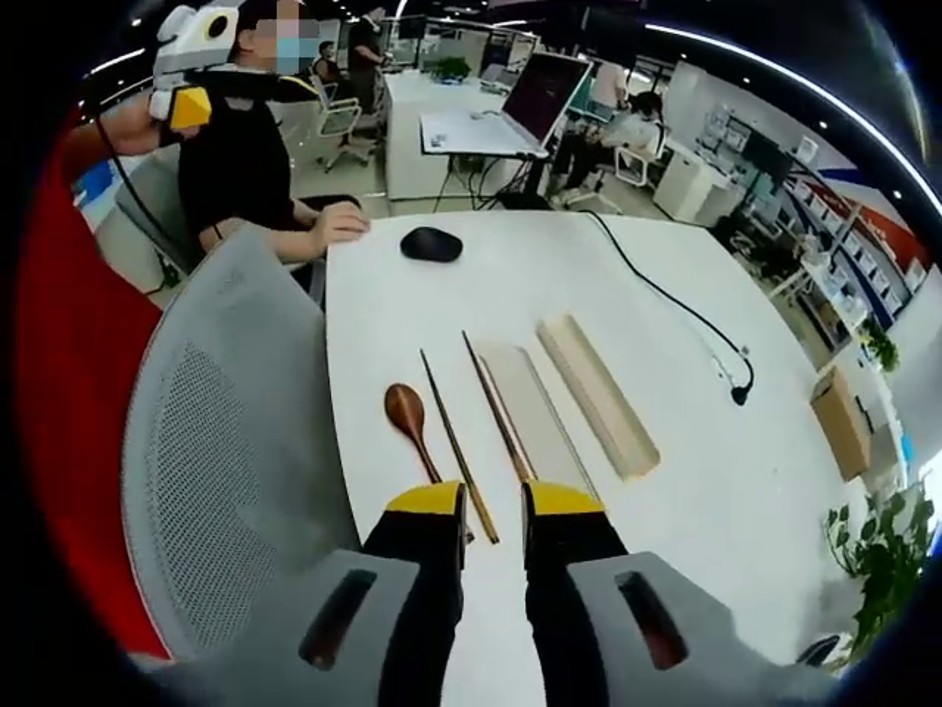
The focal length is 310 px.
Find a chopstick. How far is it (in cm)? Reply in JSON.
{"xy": [462, 464], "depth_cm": 29.6}
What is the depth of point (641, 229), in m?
0.707
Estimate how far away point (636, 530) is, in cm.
27.3
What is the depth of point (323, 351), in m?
0.370
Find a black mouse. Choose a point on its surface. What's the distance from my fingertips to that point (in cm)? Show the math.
Where the fingertips would meet: pixel (511, 472), depth ≈ 12.8 cm
Black mouse: pixel (423, 243), depth ≈ 46.3 cm
Forward = object depth − fingertip depth = 46.3 − 12.8 = 33.5 cm
Right of the fingertips ≈ -10.9 cm
Down from the fingertips ≈ -21.4 cm
Total distance = √(forward² + right² + down²) = √(33.5² + (-10.9)² + (-21.4)²) = 41.2 cm
